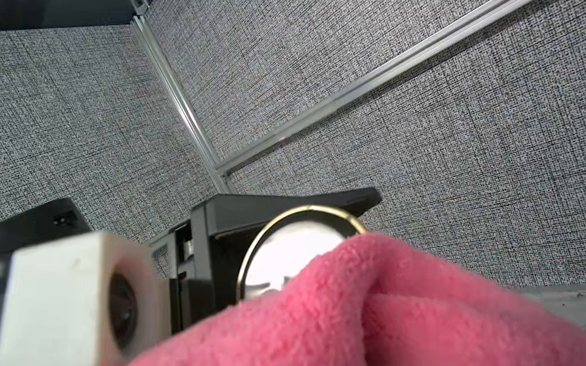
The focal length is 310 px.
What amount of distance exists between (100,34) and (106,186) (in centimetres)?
38.1

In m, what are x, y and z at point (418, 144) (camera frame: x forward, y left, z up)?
(0.607, -0.248, 0.072)

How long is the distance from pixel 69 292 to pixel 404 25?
0.60m

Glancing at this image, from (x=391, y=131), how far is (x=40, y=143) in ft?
2.46

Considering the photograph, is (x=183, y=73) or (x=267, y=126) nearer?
(x=267, y=126)

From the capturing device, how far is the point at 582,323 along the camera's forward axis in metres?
0.46

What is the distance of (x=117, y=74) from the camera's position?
856 mm

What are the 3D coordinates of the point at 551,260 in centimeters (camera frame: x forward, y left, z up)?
(53.1, -46.4, -13.0)

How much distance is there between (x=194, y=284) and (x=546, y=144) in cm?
58.1

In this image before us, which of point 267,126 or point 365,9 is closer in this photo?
point 365,9

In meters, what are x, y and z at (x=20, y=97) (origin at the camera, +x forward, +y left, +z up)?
(0.705, 0.581, 0.170)

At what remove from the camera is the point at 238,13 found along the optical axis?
746 mm

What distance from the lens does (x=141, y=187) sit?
0.83 metres

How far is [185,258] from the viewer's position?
0.14 m

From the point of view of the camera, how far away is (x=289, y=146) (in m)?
0.80

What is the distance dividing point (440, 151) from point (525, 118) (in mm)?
141

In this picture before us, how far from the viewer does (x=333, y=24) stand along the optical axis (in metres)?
0.62

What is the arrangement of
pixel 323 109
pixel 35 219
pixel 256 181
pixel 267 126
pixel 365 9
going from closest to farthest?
pixel 35 219 < pixel 365 9 < pixel 323 109 < pixel 267 126 < pixel 256 181

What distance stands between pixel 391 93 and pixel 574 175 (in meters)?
0.32

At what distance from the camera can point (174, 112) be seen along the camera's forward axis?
37.04 inches

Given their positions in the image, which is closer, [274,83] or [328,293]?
[328,293]

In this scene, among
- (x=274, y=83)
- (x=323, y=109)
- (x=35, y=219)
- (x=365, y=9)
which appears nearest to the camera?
(x=35, y=219)

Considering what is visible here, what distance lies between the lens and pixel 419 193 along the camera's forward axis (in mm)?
640
